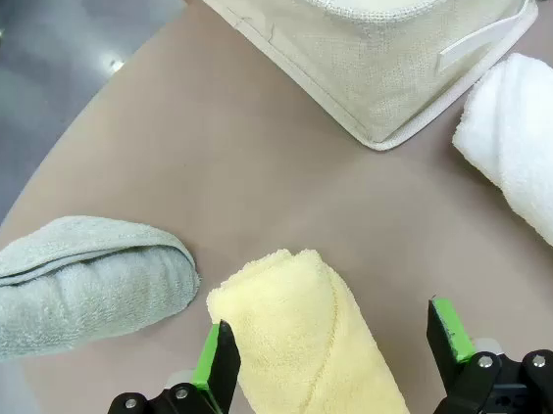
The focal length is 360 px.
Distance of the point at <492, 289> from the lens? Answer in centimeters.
About 21.1 cm

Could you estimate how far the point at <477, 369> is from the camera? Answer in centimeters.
About 8.6 cm

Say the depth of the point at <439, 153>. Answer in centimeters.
About 23.4 cm

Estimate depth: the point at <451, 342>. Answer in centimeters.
About 10.6 cm

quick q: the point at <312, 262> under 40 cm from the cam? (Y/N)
Y

